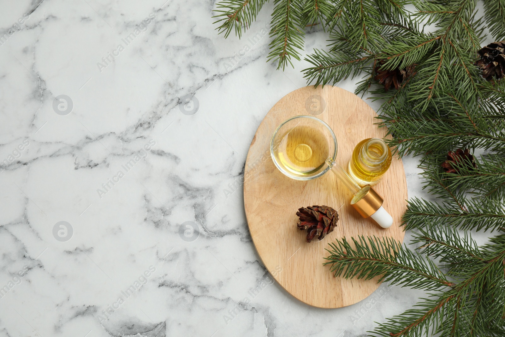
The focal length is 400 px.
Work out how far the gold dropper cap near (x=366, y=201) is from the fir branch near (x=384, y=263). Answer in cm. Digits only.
6.6
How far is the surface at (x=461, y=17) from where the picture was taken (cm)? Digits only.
42.8
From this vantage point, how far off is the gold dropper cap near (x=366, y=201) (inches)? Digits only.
16.9
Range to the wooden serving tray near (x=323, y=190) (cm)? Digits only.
45.3
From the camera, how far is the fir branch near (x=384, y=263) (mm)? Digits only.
416
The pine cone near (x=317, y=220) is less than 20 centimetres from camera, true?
No
